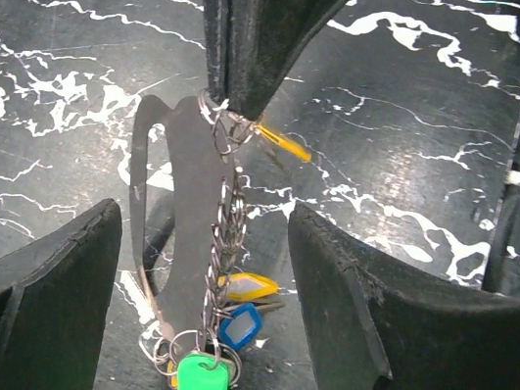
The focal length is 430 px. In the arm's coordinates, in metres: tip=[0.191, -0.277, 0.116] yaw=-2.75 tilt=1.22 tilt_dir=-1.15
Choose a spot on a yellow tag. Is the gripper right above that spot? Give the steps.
Yellow tag: pixel (250, 286)
Going straight down, the gripper lands at: (202, 209)
Gap right in the picture ≈ 0.017 m
Gap up in the picture ≈ -0.021 m
Picture right, in the arm's axes = (cos(yaw), sin(yaw)) = (cos(-2.75), sin(-2.75)) = (-0.924, -0.382)
Picture up, in the arm's axes = (-sin(yaw), cos(yaw)) = (0.382, -0.924)
Move = gap right × picture right + gap up × picture up = 0.017 × (-0.924, -0.382) + (-0.021) × (0.382, -0.924) = (-0.024, 0.013) m
New position = tip + move = (0.191, -0.277) + (-0.024, 0.013) = (0.167, -0.264) m
Distance to move = √((-0.024)² + 0.013²) = 0.027 m
Lined up (within 0.02 m)? 0.027 ≥ 0.02, so no
